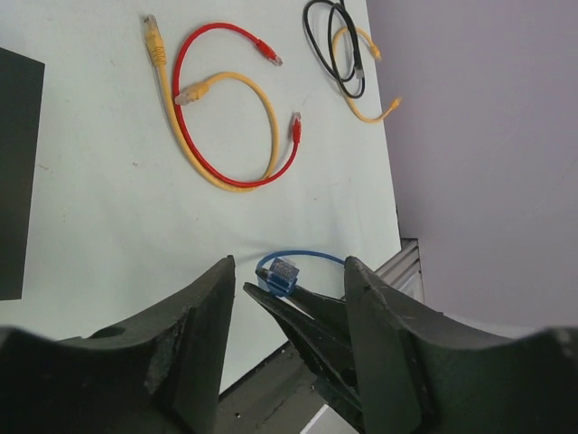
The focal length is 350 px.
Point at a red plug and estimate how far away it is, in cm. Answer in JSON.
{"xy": [265, 50], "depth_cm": 43.0}
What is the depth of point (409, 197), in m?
0.778
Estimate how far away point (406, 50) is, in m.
0.701
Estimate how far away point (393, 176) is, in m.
0.785
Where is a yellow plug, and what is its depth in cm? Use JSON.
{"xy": [195, 90], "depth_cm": 34.5}
